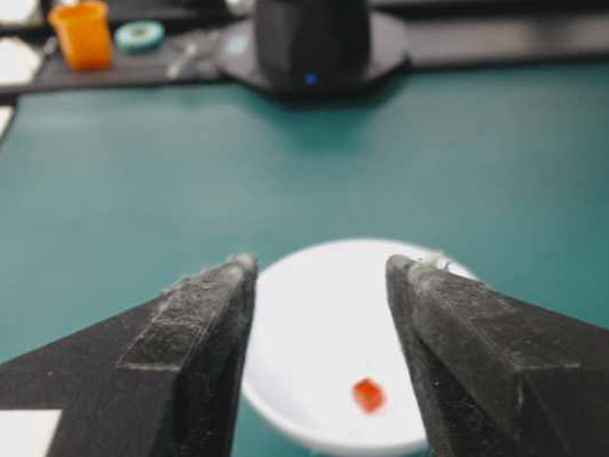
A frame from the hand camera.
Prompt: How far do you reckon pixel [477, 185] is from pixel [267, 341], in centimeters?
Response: Around 27.4 centimeters

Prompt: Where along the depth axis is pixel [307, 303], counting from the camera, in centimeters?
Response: Around 47.5 centimeters

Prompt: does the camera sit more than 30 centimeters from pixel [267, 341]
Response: Yes

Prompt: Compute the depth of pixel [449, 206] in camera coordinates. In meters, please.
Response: Around 0.613 meters

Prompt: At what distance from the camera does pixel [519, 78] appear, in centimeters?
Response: Around 78.1 centimeters

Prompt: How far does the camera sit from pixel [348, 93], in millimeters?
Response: Around 760 millimeters

